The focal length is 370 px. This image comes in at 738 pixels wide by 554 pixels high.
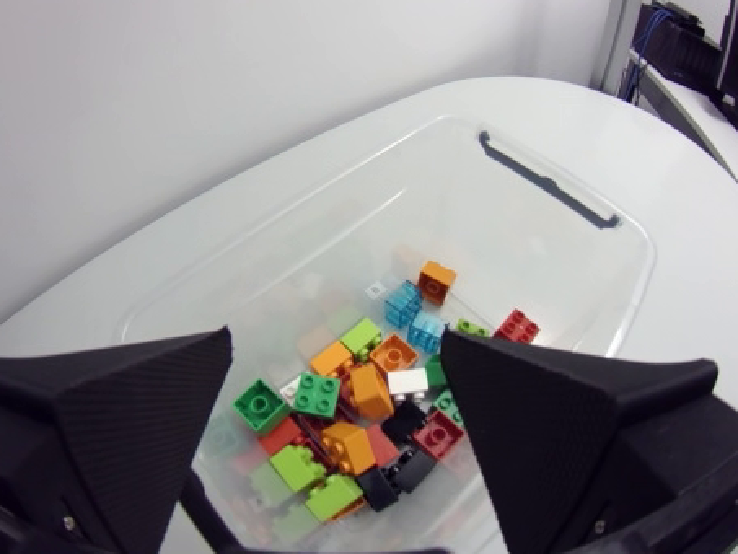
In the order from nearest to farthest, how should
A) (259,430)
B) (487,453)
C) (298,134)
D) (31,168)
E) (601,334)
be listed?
(487,453)
(601,334)
(259,430)
(31,168)
(298,134)

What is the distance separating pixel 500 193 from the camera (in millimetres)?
270

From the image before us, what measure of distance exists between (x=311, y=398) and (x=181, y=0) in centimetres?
41.8

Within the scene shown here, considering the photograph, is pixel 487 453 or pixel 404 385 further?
pixel 404 385

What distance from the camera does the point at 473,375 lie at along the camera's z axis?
91mm

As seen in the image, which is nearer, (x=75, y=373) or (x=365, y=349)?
(x=75, y=373)

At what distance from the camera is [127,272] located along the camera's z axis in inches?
15.33

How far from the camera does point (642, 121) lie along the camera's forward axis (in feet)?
1.961

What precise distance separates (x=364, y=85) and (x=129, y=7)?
382 mm

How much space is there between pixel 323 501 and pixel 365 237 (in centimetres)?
18.8

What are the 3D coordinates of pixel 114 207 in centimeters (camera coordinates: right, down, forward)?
(-33.1, -8.5, 39.4)

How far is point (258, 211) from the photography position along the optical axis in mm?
443

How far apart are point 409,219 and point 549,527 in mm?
255

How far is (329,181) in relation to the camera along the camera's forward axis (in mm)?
211

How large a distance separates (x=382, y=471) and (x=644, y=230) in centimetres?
24.7

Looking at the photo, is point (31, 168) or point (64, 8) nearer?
point (64, 8)

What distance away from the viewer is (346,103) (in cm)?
54.3

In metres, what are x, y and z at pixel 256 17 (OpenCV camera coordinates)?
(-0.130, -0.312, 0.349)

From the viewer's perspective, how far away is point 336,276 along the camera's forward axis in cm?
26.4

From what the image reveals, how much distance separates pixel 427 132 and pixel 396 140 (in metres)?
0.031

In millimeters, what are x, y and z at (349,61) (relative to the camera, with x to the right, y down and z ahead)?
(-24, -323, 486)

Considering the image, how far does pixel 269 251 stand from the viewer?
0.206 m

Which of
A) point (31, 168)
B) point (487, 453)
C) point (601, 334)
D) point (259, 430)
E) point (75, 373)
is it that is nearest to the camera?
point (75, 373)
